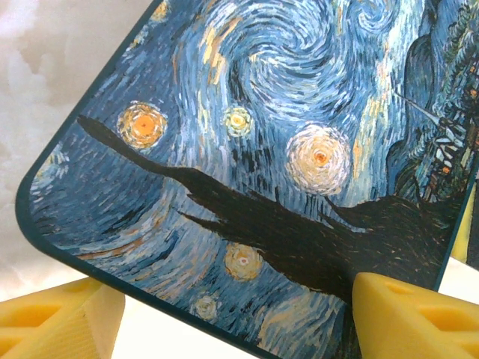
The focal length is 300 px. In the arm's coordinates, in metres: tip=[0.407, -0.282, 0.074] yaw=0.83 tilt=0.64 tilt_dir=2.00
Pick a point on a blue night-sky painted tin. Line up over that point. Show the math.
Blue night-sky painted tin: pixel (248, 112)
Going straight down, the gripper lands at: (237, 289)
Gap right in the picture ≈ -0.002 m
Gap up in the picture ≈ 0.052 m
Picture right, in the arm's axes = (cos(yaw), sin(yaw)) = (cos(0.83), sin(0.83)) = (0.675, 0.738)
Picture up, in the arm's axes = (-sin(yaw), cos(yaw)) = (-0.738, 0.675)
Move = gap right * picture right + gap up * picture up = -0.002 * (0.675, 0.738) + 0.052 * (-0.738, 0.675) = (-0.040, 0.034) m
Target = tip + move = (0.407, -0.282) + (-0.040, 0.034) = (0.367, -0.248) m
Length of the move = sqrt((-0.040)^2 + 0.034^2) = 0.052 m
Lined up before moving (within 0.02 m)? 0.052 >= 0.02, so no
